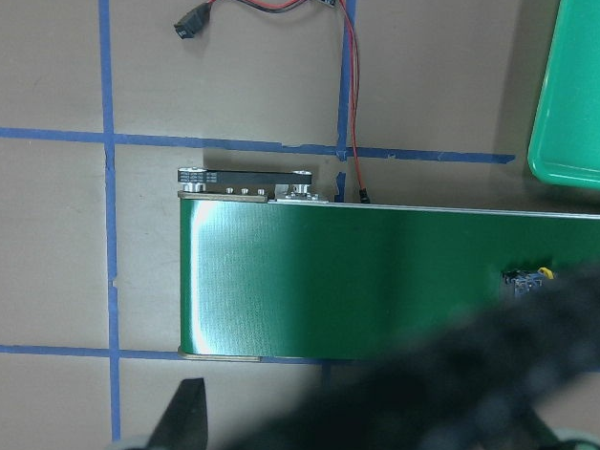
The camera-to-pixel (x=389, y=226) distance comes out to 0.404 metres.
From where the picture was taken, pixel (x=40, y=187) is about 0.464 metres away.
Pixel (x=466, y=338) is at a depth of 0.231 metres.
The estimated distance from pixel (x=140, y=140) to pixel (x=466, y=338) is 0.369 metres.
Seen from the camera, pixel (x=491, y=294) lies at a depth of 0.422 metres.
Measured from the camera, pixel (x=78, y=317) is 0.493 metres away.
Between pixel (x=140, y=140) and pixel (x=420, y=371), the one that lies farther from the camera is pixel (x=140, y=140).
